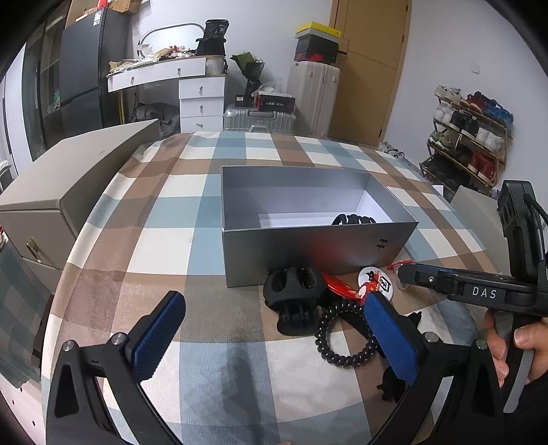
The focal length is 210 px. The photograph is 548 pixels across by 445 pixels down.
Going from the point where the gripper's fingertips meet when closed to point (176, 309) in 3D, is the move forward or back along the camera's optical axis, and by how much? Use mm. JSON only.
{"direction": "back", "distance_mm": 38}

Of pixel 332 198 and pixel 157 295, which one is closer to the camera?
pixel 157 295

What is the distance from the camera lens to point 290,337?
0.15m

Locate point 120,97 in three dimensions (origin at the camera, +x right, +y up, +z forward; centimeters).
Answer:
(-122.0, 108.2, 106.6)

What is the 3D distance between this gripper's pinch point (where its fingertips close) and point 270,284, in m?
0.02

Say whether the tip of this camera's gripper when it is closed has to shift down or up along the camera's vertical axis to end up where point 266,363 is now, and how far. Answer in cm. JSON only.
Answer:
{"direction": "down", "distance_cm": 5.7}

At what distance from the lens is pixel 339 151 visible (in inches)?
18.91

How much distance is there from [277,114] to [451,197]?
1353 mm

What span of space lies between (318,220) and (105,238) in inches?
10.20

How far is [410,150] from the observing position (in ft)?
5.46

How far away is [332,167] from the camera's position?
1.288 ft

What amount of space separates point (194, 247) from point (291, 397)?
0.16 metres

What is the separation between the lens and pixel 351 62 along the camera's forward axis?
1440 mm

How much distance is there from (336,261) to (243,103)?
1393mm

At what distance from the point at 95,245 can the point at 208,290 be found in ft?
0.50

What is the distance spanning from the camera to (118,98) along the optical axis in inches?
44.05

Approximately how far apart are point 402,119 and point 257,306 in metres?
2.40

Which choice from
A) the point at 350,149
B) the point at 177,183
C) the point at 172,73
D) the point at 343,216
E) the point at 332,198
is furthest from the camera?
the point at 172,73

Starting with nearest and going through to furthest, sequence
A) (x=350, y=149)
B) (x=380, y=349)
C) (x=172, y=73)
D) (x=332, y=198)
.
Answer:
1. (x=380, y=349)
2. (x=332, y=198)
3. (x=350, y=149)
4. (x=172, y=73)

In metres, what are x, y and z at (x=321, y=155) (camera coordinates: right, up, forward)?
(0.103, 0.172, 0.432)

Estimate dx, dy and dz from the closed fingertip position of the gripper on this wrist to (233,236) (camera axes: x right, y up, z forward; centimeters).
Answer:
(-2.6, 3.3, 0.4)

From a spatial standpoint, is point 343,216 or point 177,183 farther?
point 177,183

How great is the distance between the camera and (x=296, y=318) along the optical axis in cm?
13.7

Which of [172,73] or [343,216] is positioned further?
[172,73]

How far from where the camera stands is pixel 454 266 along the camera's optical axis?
0.744ft

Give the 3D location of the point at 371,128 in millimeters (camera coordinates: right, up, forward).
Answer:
(1084, 1177, 1961)

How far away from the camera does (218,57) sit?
1.06 meters
